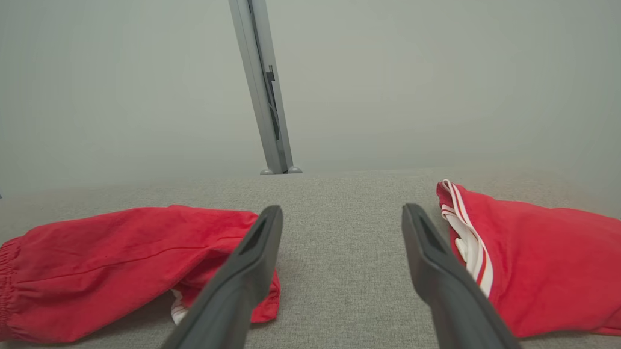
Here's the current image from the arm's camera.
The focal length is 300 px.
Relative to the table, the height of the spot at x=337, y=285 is 0.0 inches.
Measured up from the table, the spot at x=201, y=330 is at 6.2 inches.
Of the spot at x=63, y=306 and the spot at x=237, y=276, the spot at x=63, y=306 is lower.
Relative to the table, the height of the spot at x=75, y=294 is 0.9 inches.
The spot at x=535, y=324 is 0.6 inches above the table.
